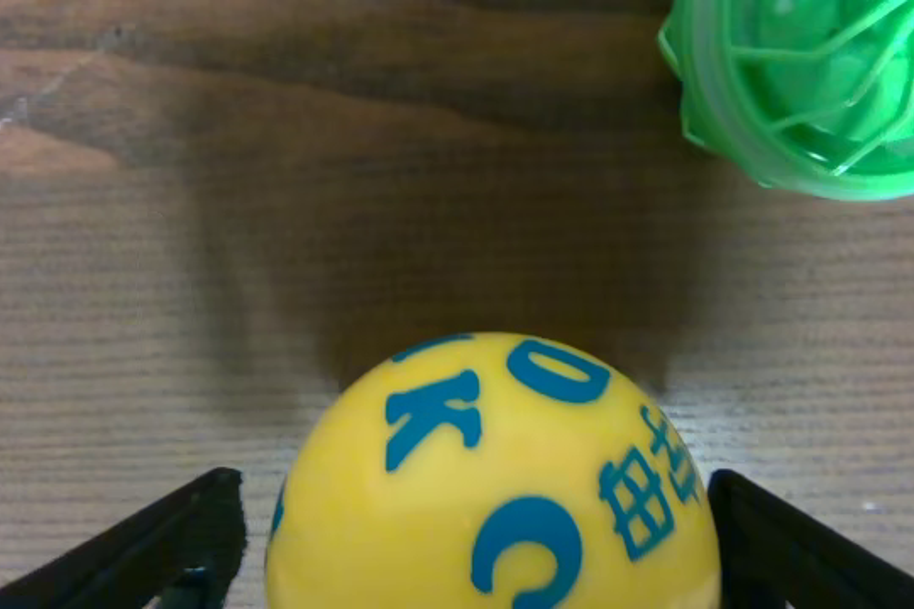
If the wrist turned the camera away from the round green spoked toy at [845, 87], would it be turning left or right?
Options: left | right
left
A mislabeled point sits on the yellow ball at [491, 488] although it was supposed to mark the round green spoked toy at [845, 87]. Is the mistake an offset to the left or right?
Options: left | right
left
